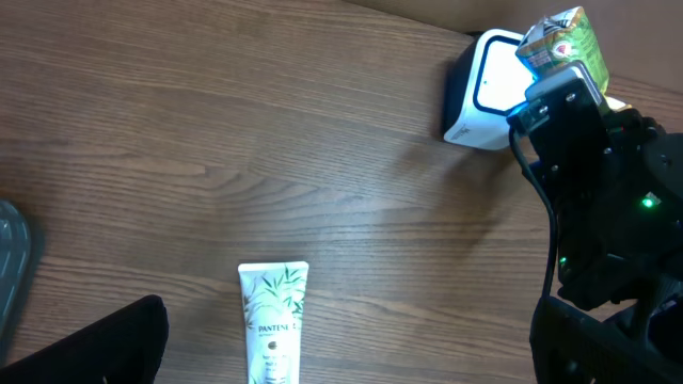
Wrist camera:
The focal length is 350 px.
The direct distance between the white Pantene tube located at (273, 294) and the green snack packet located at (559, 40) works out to 357 millimetres.
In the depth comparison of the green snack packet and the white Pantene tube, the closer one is the green snack packet.
